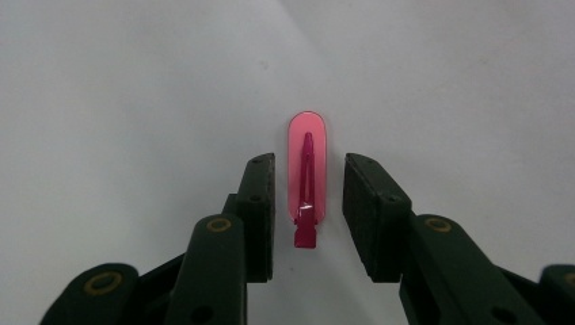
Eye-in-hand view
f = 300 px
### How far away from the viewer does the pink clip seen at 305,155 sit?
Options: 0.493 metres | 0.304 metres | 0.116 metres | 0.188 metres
0.116 metres

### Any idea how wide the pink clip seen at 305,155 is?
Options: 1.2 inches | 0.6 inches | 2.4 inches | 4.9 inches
0.6 inches

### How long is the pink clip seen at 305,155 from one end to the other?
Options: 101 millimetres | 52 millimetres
52 millimetres

